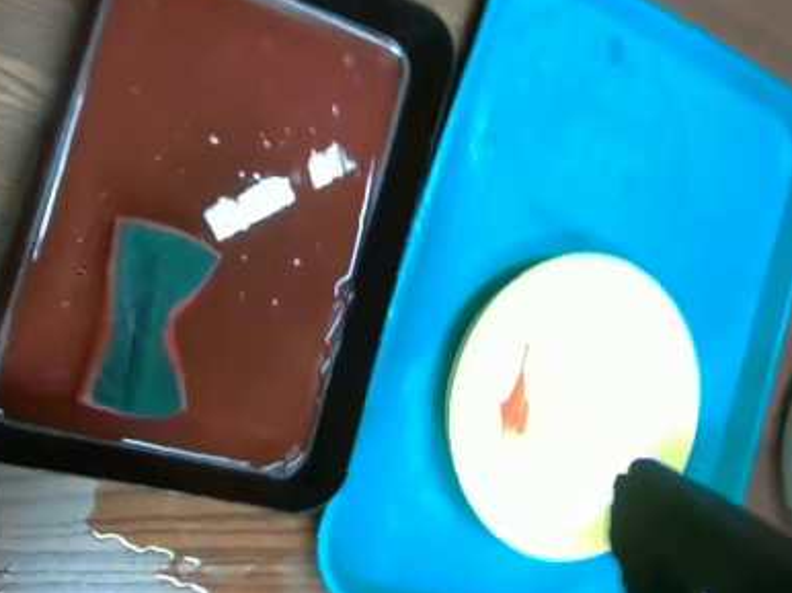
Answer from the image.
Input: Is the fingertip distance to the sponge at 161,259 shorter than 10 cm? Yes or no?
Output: No.
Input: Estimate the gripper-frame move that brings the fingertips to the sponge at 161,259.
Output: Left: 7.2 cm; down: 8.3 cm; forward: 23.6 cm.
